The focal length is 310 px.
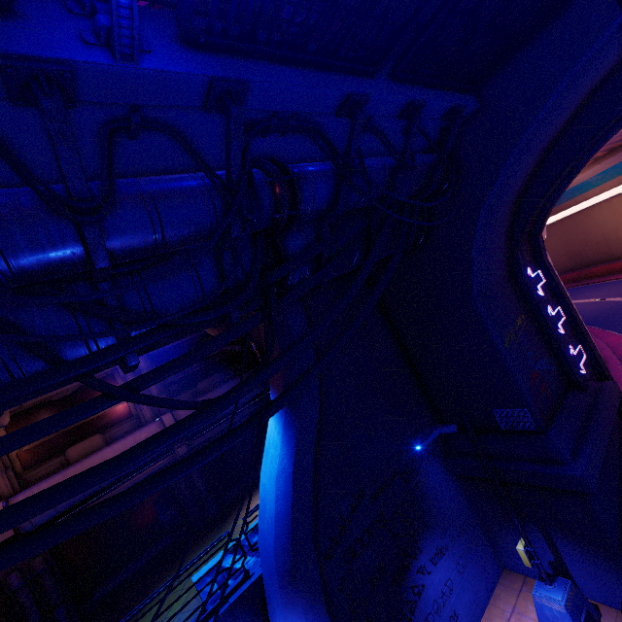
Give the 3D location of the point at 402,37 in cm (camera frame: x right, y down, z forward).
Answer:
(118, -352, 400)

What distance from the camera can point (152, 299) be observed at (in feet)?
13.4

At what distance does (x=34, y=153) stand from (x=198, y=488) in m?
13.4

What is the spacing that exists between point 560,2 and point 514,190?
374 centimetres

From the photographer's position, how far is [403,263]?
9.24 m

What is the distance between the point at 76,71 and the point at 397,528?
10453 mm

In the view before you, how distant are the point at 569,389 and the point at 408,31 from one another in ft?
33.5

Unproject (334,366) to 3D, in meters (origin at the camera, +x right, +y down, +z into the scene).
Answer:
(0.67, 1.58, 8.80)

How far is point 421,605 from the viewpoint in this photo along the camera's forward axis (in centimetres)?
798

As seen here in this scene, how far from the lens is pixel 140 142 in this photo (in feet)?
10.9

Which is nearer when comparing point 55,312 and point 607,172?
point 55,312

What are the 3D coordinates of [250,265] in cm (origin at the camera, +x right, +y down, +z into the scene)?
(-97, -72, 498)

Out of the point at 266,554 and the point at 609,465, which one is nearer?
the point at 266,554

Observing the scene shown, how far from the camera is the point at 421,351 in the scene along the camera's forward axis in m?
9.87

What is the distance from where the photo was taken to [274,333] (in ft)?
15.5

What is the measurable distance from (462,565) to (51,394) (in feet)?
48.8

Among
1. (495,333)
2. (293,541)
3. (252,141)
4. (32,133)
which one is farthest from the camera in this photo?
(495,333)

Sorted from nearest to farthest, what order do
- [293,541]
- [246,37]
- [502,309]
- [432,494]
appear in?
[246,37] → [293,541] → [502,309] → [432,494]

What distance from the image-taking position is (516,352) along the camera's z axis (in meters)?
8.35

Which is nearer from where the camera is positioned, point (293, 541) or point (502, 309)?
point (293, 541)

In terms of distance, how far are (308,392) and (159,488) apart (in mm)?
4733

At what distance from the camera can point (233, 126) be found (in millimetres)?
3182

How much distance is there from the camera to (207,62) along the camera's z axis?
2914 millimetres
